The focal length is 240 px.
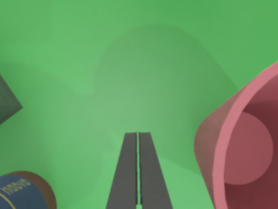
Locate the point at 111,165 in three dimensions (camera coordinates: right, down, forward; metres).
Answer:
(-0.020, 0.043, 0.171)

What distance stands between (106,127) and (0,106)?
0.069 meters

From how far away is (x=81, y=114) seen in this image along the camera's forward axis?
17.5 centimetres

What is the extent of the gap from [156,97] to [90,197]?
8.4 cm

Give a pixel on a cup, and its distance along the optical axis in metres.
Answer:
[268,139], 0.162 metres

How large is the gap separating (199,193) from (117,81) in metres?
0.097

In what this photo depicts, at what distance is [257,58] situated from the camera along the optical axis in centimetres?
17.1

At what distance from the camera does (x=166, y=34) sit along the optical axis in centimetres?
17.6

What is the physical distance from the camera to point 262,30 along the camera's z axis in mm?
172

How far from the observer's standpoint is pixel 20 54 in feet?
0.593

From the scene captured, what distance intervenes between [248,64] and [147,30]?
0.076 meters

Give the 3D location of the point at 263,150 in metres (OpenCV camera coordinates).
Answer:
(0.084, 0.031, 0.162)

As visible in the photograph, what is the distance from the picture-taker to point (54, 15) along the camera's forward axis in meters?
0.182

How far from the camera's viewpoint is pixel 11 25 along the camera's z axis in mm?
183

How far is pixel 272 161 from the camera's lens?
159 millimetres
